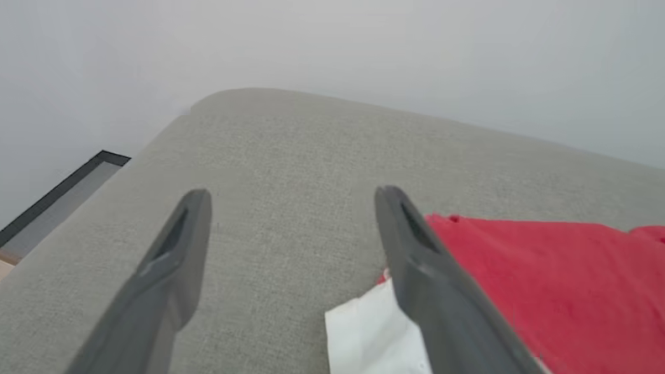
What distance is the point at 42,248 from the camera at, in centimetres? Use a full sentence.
The point at 42,248 has a depth from the camera of 29.0 cm.
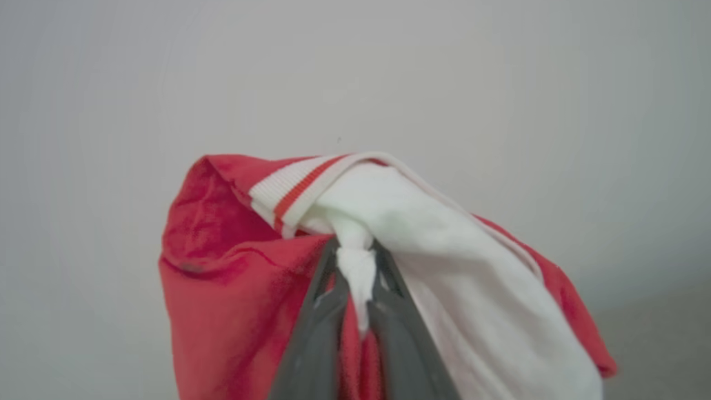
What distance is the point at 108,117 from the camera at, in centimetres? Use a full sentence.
The point at 108,117 has a depth from the camera of 37.8 cm.
